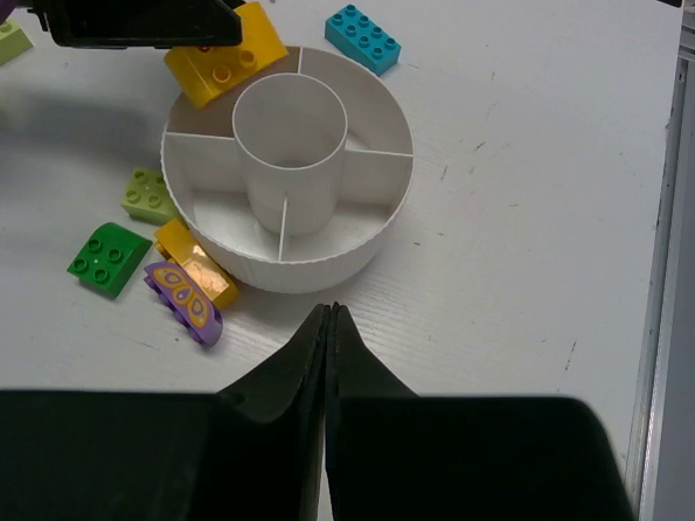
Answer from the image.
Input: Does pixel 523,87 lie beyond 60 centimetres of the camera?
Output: nope
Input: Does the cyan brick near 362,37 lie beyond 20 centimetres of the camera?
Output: yep
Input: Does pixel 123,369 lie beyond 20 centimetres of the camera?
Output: yep
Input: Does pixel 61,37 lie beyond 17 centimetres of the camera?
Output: yep
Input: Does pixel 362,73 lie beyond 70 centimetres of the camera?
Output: nope
